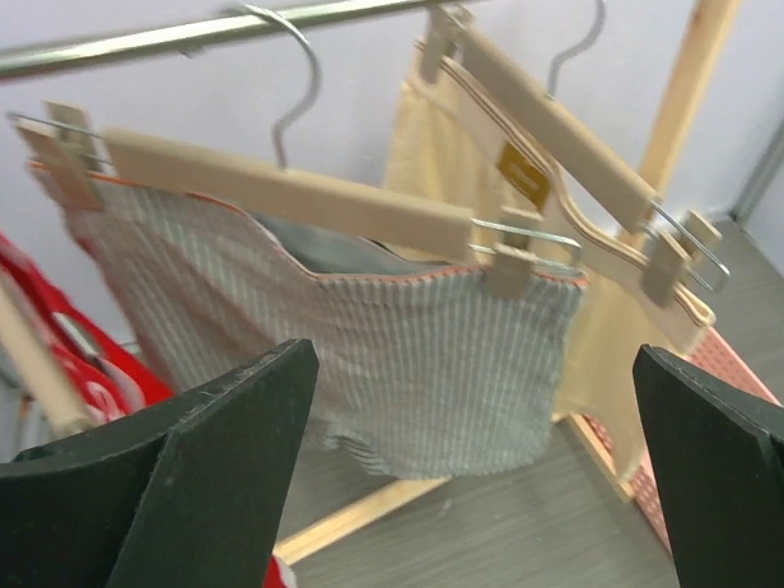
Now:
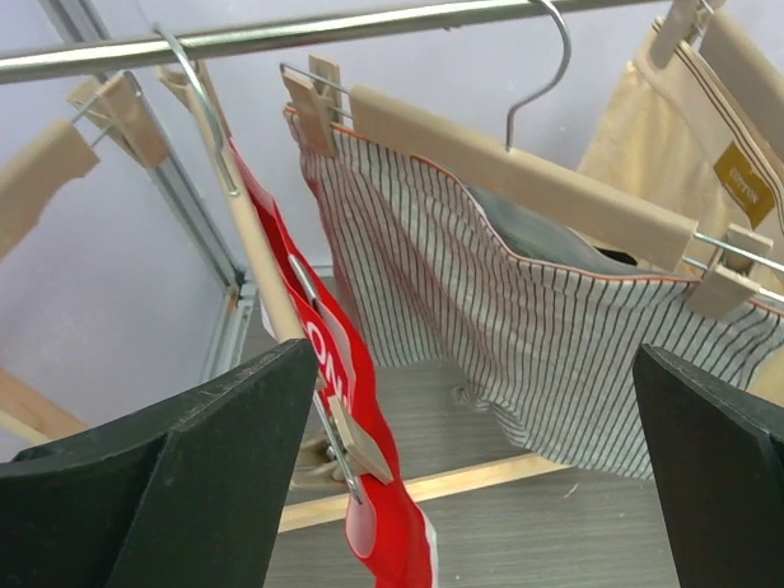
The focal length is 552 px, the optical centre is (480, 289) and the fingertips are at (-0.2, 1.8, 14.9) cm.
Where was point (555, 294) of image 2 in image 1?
[365, 307]
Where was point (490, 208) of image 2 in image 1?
[285, 234]
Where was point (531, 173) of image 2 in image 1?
[311, 190]
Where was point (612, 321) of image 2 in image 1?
[427, 321]
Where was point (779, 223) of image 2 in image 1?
[557, 203]
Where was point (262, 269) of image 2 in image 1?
[11, 333]
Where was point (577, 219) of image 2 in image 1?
[367, 228]
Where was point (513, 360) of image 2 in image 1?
[348, 386]
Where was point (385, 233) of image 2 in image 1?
[182, 283]
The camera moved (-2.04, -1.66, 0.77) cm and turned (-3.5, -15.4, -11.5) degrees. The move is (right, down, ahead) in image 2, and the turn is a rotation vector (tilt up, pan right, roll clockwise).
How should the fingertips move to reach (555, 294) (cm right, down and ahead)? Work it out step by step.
Same point in image 1: (365, 307)
Lens distortion: small
With the camera's turn undone = (365, 307) rotated by (3.5, 15.4, 11.5) degrees = (516, 265)
Shift in x = 516 - 555 = -39 px
Pixels from centre = 516 - 480 = 36 px
Depth = (focal length · move right - pixels from centre · move ahead) / shift = (552 · (-2.04) - 36 · 0.77) / (-39) = (-1126.08 - 27.72) / (-39) = -1153.8 / (-39) = 29.6 cm
Right of the camera = (x - centre x) · depth / focal length = (555 - 480) · 29.6 / 552 = 4.0 cm
Down from the camera = (y - centre y) · depth / focal length = (294 - 289) · 29.6 / 552 = 0.3 cm
From the fingertips = (right, down, depth) - fingertips = (4.0, 0.3, 29.6) - (-0.2, 1.8, 14.9) = (4.2, -1.5, 14.7) cm
If I closed now, would that point be between the fingertips? no
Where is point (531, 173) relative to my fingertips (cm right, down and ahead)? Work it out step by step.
Same point in image 1: (311, 190)
Lens distortion: small
With the camera's turn undone = (311, 190) rotated by (3.5, 15.4, 11.5) degrees = (488, 143)
Shift in x = 488 - 531 = -43 px
Pixels from centre = 488 - 480 = 8 px
Depth = (focal length · move right - pixels from centre · move ahead) / shift = (552 · (-2.04) - 8 · 0.77) / (-43) = (-1126.08 - 6.16) / (-43) = -1132.24 / (-43) = 26.3 cm
Right of the camera = (x - centre x) · depth / focal length = (531 - 480) · 26.3 / 552 = 2.4 cm
Down from the camera = (y - centre y) · depth / focal length = (173 - 289) · 26.3 / 552 = -5.5 cm
From the fingertips = (right, down, depth) - fingertips = (2.4, -5.5, 26.3) - (-0.2, 1.8, 14.9) = (2.6, -7.3, 11.4) cm
If I closed now, would that point be between the fingertips? no
